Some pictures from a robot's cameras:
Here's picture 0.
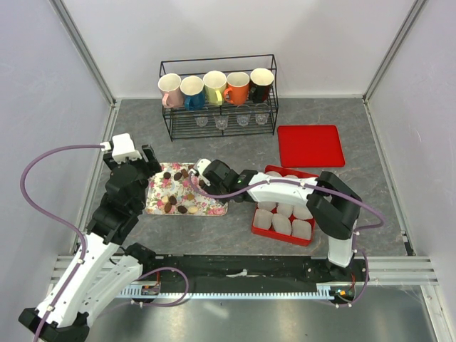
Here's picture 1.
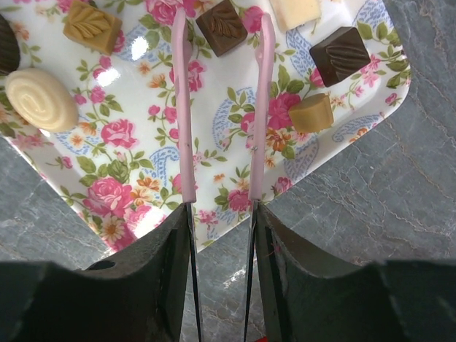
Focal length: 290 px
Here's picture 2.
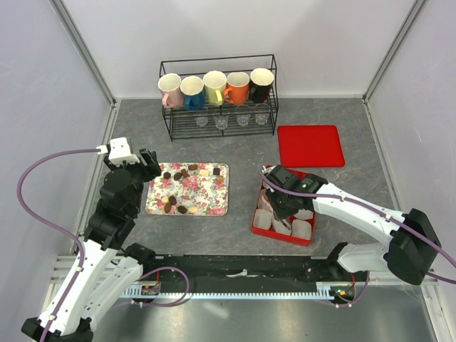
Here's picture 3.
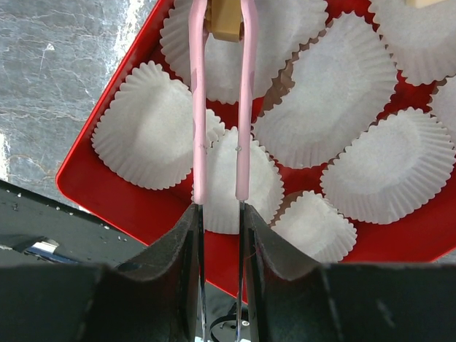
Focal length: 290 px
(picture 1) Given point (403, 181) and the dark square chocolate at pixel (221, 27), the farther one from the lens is point (403, 181).
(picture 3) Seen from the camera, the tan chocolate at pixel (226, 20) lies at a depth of 5.1 inches.
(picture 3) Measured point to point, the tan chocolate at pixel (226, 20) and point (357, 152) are 4.8 inches apart.
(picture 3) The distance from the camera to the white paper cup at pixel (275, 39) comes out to 6.1 inches.
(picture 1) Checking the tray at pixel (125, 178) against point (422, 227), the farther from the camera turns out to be point (422, 227).
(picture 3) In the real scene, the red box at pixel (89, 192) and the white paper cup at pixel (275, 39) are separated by 5.4 inches, point to point.
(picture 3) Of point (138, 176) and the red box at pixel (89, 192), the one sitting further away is point (138, 176).
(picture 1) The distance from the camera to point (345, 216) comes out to 8.2 inches.
